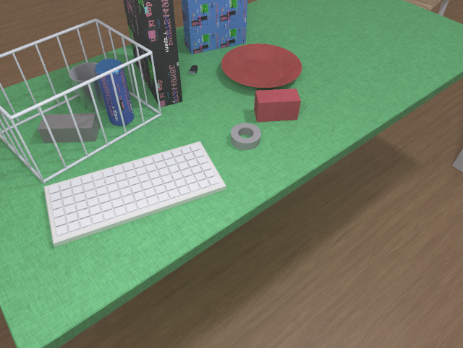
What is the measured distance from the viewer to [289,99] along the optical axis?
805mm

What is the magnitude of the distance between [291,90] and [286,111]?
0.153 ft

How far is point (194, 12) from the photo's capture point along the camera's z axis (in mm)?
944

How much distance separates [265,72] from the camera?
962 millimetres

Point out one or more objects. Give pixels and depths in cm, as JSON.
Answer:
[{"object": "plate", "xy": [261, 65], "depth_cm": 98.2}]

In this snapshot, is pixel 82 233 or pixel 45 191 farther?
pixel 45 191

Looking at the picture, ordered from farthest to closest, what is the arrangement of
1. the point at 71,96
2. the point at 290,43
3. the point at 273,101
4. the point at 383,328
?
the point at 383,328 > the point at 290,43 > the point at 71,96 > the point at 273,101

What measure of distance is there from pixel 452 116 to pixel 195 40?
4.769 feet

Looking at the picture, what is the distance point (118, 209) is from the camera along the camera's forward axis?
0.650 metres

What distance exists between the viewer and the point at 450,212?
1.468m

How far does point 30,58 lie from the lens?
215.5cm

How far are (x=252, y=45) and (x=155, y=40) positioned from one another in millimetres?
342

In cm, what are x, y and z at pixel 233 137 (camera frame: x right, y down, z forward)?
(0.4, -7.4, 77.4)

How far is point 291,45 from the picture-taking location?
106.1 centimetres

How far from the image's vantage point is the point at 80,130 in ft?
2.506

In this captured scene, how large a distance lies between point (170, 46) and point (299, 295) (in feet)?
2.828

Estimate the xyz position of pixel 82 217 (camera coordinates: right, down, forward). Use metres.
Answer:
(-0.248, 0.073, 0.638)

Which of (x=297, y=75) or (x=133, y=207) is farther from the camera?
(x=297, y=75)
